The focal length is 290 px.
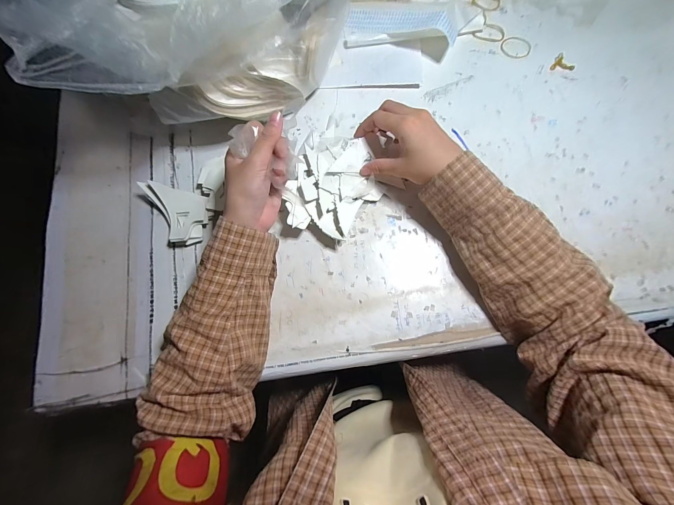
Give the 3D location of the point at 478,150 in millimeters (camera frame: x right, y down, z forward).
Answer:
(192, -138, 385)

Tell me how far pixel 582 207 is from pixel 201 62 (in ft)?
1.553

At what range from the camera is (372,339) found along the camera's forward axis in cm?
33.0

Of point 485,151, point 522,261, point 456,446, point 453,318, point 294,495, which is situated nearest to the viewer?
point 294,495

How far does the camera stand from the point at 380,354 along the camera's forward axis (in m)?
0.328

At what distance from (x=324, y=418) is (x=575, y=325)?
25.2 cm

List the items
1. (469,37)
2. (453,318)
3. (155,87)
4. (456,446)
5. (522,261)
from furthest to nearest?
(469,37)
(453,318)
(522,261)
(155,87)
(456,446)

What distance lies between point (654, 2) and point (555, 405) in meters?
0.628

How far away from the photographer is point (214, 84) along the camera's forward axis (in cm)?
31.2

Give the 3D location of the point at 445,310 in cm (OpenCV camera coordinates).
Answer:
(12.7, 6.8, 33.3)

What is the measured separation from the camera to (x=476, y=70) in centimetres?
41.4

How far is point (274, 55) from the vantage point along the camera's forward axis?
311 millimetres

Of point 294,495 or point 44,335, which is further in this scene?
point 44,335

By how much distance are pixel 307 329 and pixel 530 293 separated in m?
0.235

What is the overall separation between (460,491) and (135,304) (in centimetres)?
38.0

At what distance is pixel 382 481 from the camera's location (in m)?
0.215

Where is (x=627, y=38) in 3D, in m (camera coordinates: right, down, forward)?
(0.432, -0.319, 0.424)

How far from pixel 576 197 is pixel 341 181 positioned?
0.300 metres

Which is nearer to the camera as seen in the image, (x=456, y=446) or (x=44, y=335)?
(x=456, y=446)

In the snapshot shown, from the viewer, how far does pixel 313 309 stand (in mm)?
340

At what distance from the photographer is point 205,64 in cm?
29.5

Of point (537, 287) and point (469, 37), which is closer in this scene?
point (537, 287)

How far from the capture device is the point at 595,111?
394 millimetres
